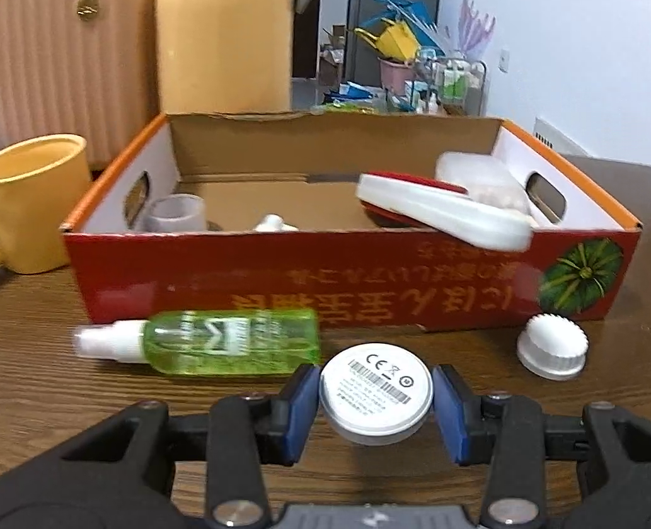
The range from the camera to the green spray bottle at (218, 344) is 217 millimetres.
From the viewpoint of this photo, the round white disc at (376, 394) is 147 millimetres away.
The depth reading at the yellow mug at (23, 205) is 275 millimetres.
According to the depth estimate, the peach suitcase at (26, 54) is 362 millimetres from the camera.
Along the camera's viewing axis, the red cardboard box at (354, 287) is 238 millimetres out.
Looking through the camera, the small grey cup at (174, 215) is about 345 millimetres away.
